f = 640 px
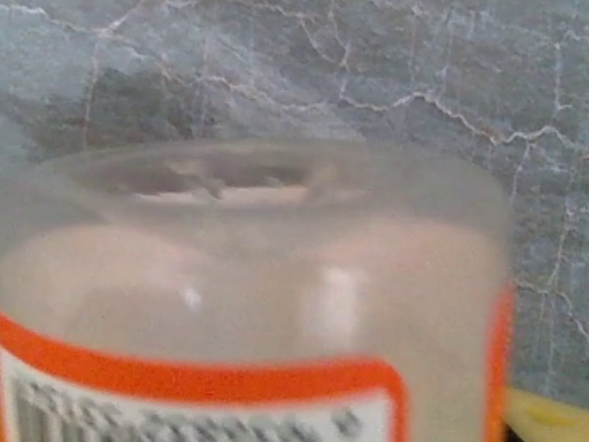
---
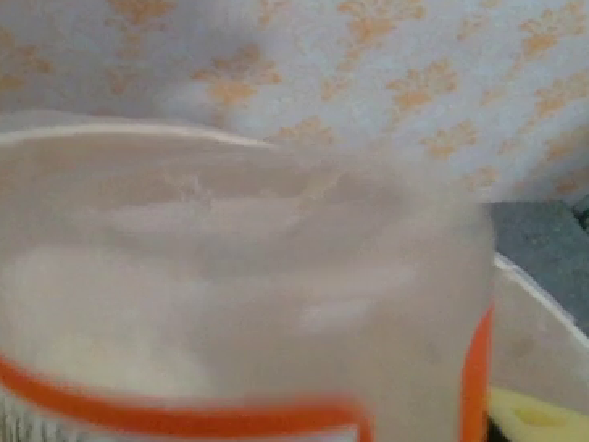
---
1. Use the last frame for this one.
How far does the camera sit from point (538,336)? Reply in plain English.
The depth of point (538,336) is 18.2 cm.
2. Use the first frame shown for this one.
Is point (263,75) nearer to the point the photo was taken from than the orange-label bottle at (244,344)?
No
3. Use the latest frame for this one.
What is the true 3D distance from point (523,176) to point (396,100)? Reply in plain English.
The segment joining point (523,176) and point (396,100) has a length of 24.1 cm.
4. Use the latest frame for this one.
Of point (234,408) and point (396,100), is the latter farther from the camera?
Yes
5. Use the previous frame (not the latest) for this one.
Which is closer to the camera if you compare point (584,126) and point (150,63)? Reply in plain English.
Of point (584,126) and point (150,63), the camera is closer to point (150,63).
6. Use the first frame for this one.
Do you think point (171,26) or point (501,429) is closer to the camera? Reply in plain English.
Of point (501,429) and point (171,26), the one nearer the lens is point (501,429).
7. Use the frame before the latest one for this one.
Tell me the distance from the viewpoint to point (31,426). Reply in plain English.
Seen from the camera, point (31,426) lies at a depth of 6.1 cm.
